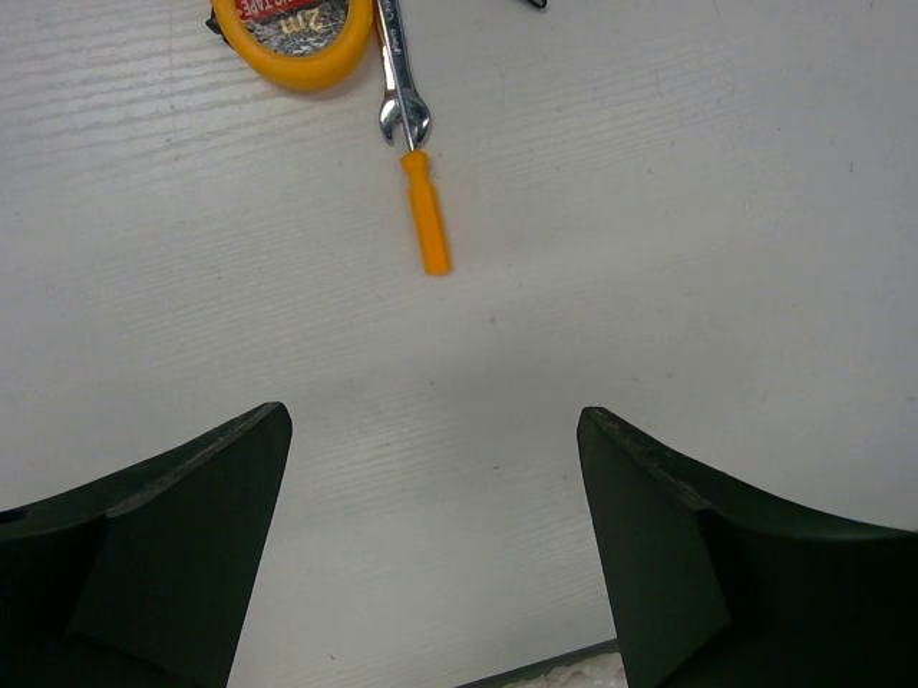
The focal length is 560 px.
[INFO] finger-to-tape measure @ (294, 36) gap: 14.7 centimeters.
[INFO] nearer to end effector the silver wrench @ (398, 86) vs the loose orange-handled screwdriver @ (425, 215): The loose orange-handled screwdriver.
